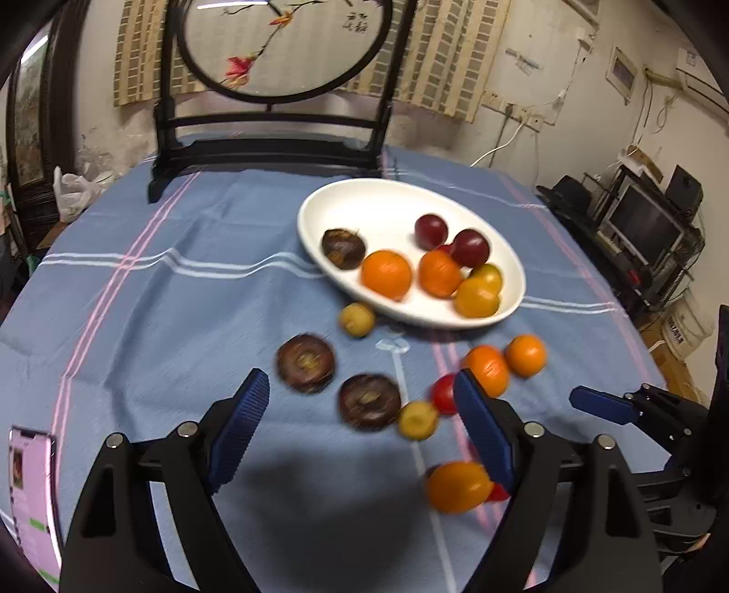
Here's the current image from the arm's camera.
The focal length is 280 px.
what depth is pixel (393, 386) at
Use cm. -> Roughly 17.6 cm
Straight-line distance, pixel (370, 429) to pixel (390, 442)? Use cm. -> Roughly 1.6 cm
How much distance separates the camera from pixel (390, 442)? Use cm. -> Roughly 16.6 cm
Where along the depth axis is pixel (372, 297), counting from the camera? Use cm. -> Roughly 20.2 cm
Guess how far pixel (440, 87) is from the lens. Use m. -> Roughly 0.717 m
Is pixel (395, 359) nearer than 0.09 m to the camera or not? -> Nope
